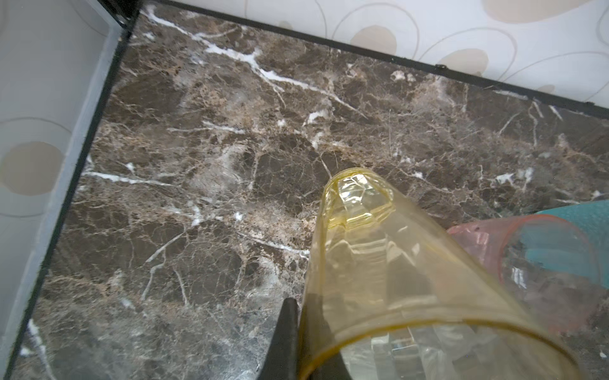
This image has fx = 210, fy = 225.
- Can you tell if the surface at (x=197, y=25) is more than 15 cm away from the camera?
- Yes.
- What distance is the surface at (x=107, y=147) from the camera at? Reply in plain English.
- That's 22.8 cm.
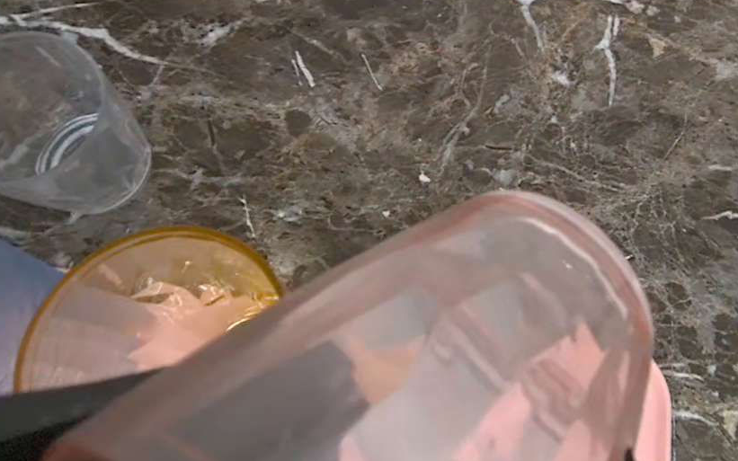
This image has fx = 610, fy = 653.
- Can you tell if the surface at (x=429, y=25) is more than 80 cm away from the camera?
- No.
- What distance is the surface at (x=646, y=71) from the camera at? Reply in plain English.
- That's 39.1 cm.
